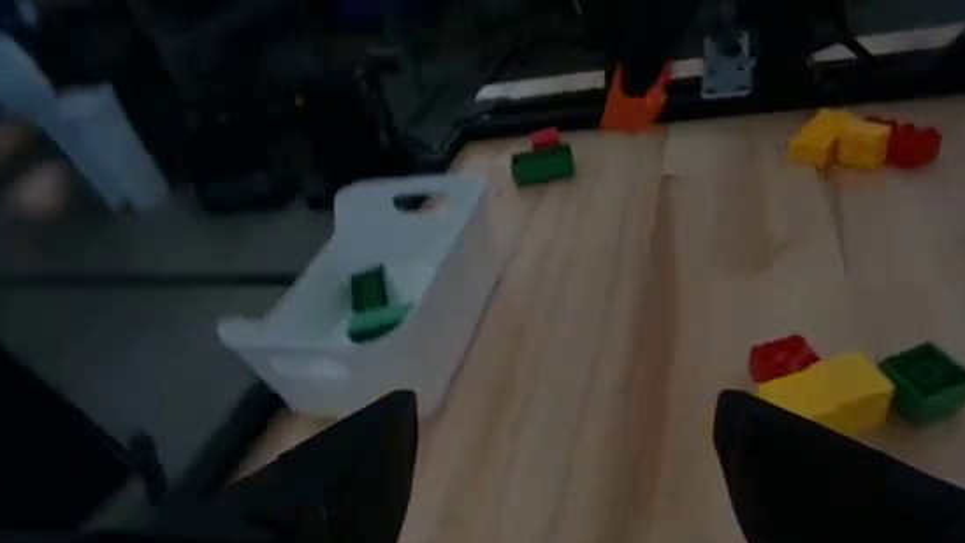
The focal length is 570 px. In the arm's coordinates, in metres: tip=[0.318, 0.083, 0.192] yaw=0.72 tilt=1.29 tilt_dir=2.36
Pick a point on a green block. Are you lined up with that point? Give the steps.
Green block: at (935, 383)
Where the gripper would land if it went straight down: below the picture
Error right in the picture ≈ 0.169 m
Error up in the picture ≈ 0.139 m
Picture right, in the arm's axes = (cos(yaw), sin(yaw)) = (cos(0.72), sin(0.72)) = (0.752, 0.659)
Picture up, in the arm's axes = (-sin(yaw), cos(yaw)) = (-0.659, 0.752)
Move = error right × picture right + error up × picture up = 0.169 × (0.752, 0.659) + 0.139 × (-0.659, 0.752) = (0.035, 0.216) m
Goal = tip + move = (0.318, 0.083) + (0.035, 0.216) = (0.353, 0.299) m
Length of the move = √(0.035² + 0.216²) = 0.219 m
Lined up (within 0.02 m)? 0.219 ≥ 0.02, so no
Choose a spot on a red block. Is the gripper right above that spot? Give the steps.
Red block: at (784, 357)
Where the gripper would land if it went straight down: below the picture
Error right in the picture ≈ 0.106 m
Error up in the picture ≈ 0.174 m
Picture right, in the arm's axes = (cos(yaw), sin(yaw)) = (cos(0.72), sin(0.72)) = (0.752, 0.659)
Picture up, in the arm's axes = (-sin(yaw), cos(yaw)) = (-0.659, 0.752)
Move = error right × picture right + error up × picture up = 0.106 × (0.752, 0.659) + 0.174 × (-0.659, 0.752) = (-0.035, 0.201) m
Goal = tip + move = (0.318, 0.083) + (-0.035, 0.201) = (0.283, 0.284) m
Length of the move = √((-0.035)² + 0.201²) = 0.204 m
Lined up (within 0.02 m)? 0.204 ≥ 0.02, so no
